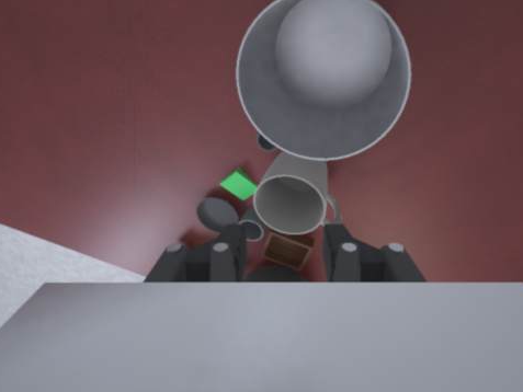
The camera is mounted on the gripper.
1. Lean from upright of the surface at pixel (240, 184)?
75°
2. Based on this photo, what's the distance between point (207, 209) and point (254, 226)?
3.6 inches
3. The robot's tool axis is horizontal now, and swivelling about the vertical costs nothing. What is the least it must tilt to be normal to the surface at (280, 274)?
20°
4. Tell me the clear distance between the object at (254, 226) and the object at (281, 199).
2.7 inches
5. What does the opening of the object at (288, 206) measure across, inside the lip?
3.6 inches
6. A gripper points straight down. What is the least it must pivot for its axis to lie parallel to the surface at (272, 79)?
3°
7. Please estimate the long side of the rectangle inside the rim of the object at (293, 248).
2.7 inches
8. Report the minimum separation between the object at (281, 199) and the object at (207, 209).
4.1 inches
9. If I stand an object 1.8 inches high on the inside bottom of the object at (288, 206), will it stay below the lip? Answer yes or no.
yes
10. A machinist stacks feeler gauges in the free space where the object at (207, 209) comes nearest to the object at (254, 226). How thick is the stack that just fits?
0.3 inches
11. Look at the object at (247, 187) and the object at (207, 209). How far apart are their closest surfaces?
0.7 inches
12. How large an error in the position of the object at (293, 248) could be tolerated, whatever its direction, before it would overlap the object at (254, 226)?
0.4 inches
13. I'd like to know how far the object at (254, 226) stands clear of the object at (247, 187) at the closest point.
0.8 inches
